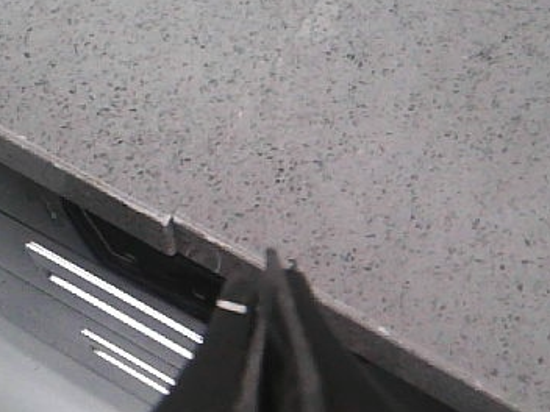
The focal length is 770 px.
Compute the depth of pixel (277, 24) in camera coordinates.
36.4 cm
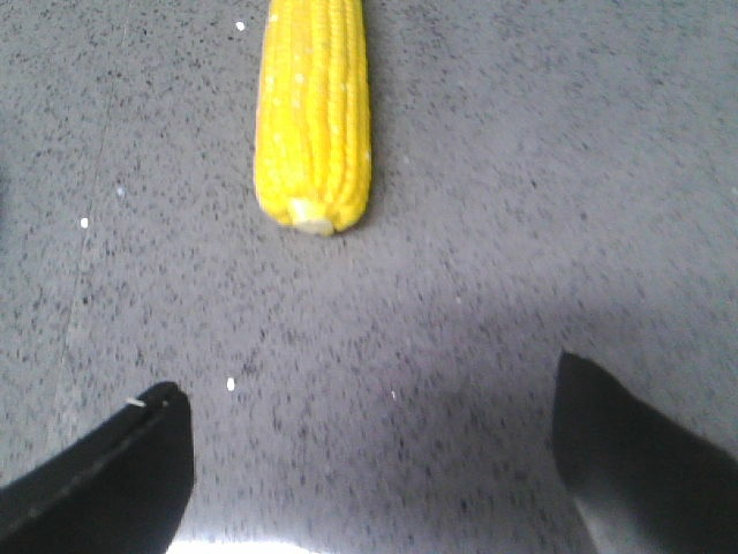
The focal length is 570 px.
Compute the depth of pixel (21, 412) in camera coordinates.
24.7 cm
